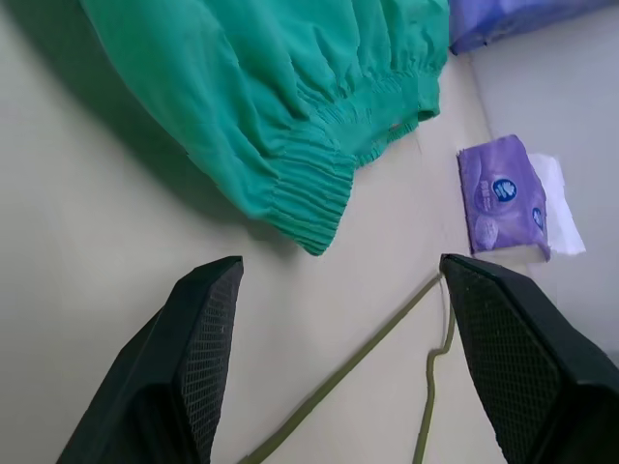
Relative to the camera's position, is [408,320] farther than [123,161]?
Yes

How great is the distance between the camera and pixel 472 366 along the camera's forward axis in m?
0.086

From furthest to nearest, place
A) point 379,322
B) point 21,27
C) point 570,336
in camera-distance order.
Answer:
point 379,322
point 21,27
point 570,336

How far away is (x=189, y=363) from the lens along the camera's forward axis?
2.44 inches

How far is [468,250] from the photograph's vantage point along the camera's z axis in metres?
0.397

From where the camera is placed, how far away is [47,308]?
0.082m

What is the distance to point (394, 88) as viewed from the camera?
231 mm

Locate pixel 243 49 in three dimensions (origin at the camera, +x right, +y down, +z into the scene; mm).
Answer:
(-18, -53, 111)

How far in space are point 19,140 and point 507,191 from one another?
0.415m

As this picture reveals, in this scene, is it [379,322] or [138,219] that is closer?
[138,219]

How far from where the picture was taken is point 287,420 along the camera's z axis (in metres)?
0.132

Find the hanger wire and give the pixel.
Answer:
(334,382)

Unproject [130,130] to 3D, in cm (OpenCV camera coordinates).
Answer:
(-4.8, -2.8, 10.4)

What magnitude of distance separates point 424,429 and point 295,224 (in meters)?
0.169

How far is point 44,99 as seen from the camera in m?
0.087

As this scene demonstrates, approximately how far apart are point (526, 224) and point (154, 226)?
1.248 ft

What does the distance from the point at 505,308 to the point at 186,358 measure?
0.188 ft

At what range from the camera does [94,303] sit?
0.294 feet
